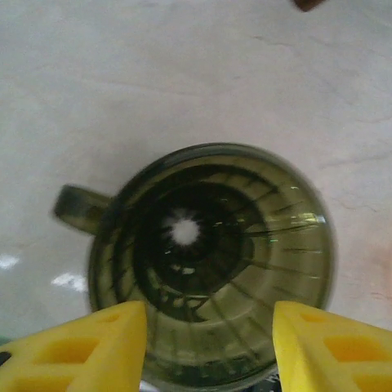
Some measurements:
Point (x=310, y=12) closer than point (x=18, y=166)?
nope
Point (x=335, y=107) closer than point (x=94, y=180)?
nope
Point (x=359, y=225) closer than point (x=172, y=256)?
nope
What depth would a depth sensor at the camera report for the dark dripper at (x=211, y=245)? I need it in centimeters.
Looks like 20.3 centimetres.
